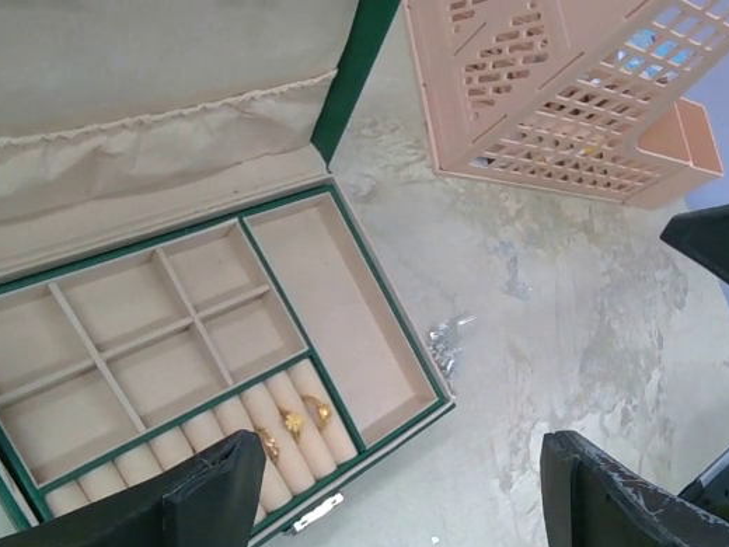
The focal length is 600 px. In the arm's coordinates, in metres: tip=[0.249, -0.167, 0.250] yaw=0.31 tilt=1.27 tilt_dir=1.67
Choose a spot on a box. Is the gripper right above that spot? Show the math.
Box: at (111, 246)
Spot straight below the gripper: (180, 516)
Offset right in the image ≈ -0.065 m
Offset up in the image ≈ 0.116 m
Image right, in the arm's axes = (cos(yaw), sin(yaw)) = (cos(0.31), sin(0.31)) = (0.952, 0.305)
Image up, in the arm's axes = (-sin(yaw), cos(yaw)) = (-0.305, 0.952)
Move = offset right · image right + offset up · image up = -0.065 · (0.952, 0.305) + 0.116 · (-0.305, 0.952) = (-0.097, 0.091) m
Goal = tip + move = (0.249, -0.167) + (-0.097, 0.091) = (0.152, -0.076) m
Distance to move = √((-0.097)² + 0.091²) = 0.133 m
Lined up (within 0.02 m)? 0.133 ≥ 0.02, so no
